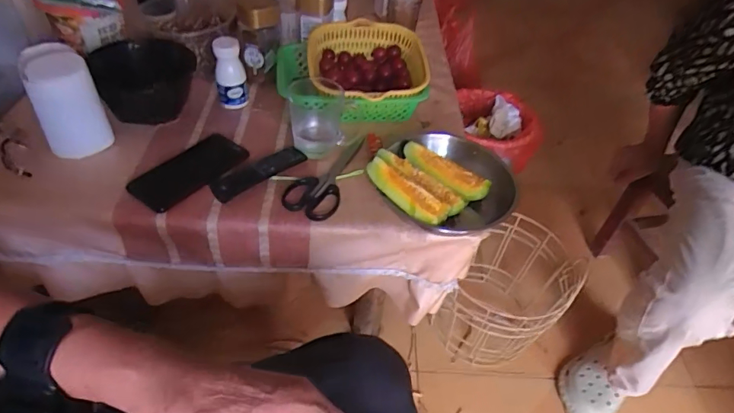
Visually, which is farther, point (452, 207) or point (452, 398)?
point (452, 398)

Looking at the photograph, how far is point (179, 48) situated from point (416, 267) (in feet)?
1.698

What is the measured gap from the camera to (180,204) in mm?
616

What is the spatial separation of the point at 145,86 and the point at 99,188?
0.560 ft

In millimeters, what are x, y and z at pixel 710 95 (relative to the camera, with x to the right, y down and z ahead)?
(568, -183, 769)

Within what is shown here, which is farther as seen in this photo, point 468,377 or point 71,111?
point 468,377

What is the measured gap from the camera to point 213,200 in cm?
63.8

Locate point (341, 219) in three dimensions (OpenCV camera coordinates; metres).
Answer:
(-0.035, 0.017, 0.629)

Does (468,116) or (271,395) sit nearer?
(271,395)

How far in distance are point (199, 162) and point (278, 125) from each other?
137 mm

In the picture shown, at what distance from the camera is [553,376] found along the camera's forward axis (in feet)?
3.175

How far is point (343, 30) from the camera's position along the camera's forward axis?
2.741 ft

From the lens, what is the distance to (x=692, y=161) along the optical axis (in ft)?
2.605

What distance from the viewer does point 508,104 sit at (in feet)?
4.075

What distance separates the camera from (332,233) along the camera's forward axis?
630mm

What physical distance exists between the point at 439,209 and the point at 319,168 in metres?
0.199

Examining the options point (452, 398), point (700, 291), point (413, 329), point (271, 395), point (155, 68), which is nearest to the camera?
point (271, 395)

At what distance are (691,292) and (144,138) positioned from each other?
0.822 m

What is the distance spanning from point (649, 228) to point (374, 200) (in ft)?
2.727

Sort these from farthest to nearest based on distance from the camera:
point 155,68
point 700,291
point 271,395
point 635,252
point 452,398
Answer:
point 635,252 → point 452,398 → point 155,68 → point 700,291 → point 271,395

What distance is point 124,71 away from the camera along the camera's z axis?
0.720m

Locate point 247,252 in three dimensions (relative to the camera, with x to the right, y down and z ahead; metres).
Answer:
(-0.166, 0.064, 0.644)

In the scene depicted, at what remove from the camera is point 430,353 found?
3.191 feet
